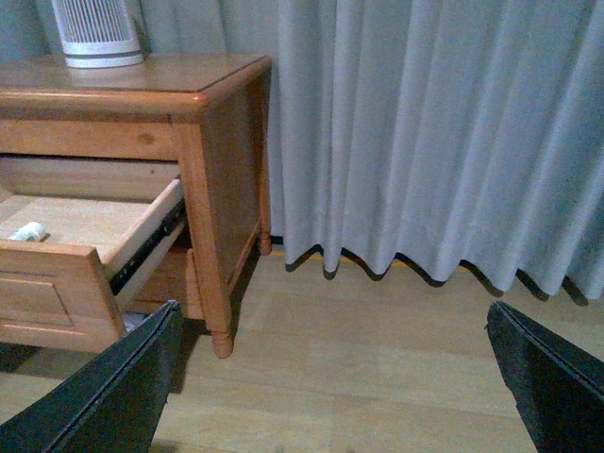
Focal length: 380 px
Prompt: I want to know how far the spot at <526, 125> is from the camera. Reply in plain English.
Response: About 736 mm.

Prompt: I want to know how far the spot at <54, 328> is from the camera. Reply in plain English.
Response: About 383 mm.

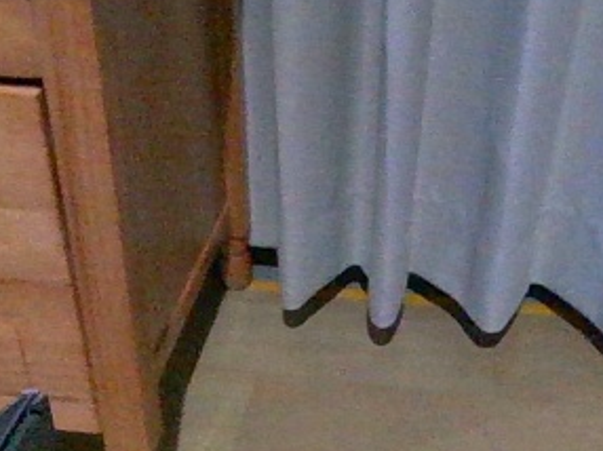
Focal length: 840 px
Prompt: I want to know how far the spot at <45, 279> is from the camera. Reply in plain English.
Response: About 605 mm.

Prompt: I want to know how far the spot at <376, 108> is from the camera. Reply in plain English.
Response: About 887 mm.

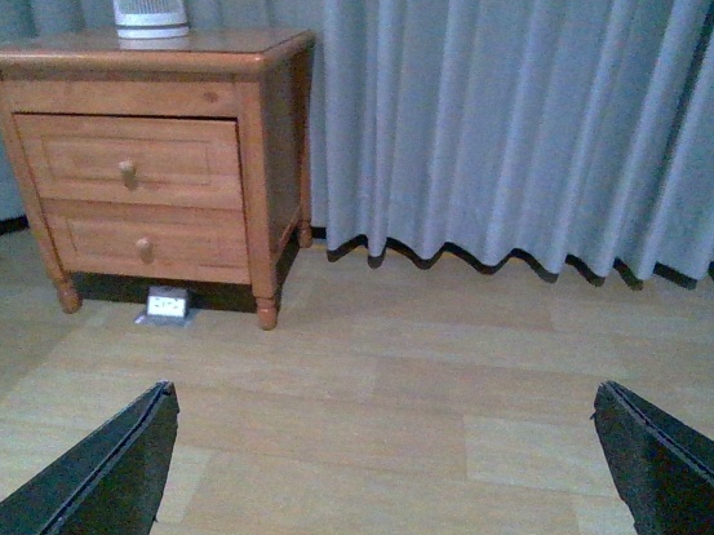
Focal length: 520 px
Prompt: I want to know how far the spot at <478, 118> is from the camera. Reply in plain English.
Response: About 999 mm.

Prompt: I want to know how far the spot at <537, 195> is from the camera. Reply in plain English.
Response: About 1070 mm.

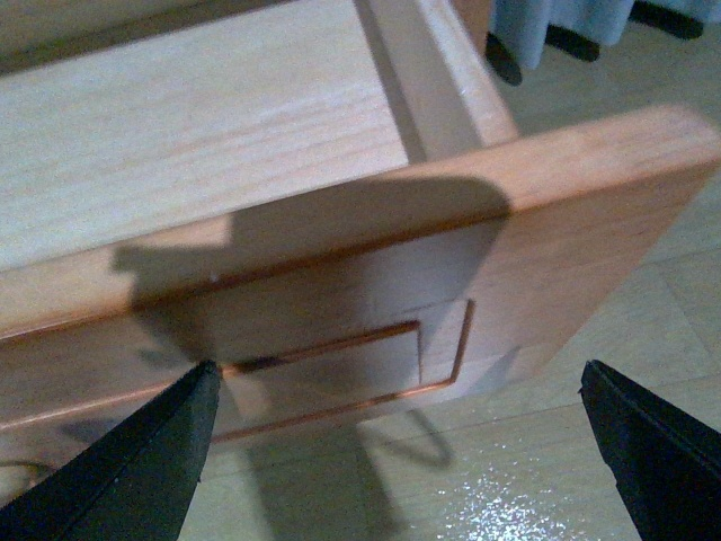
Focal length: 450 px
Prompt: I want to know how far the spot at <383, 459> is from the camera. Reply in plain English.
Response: About 443 mm.

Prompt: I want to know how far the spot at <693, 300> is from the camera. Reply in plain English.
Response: About 478 mm.

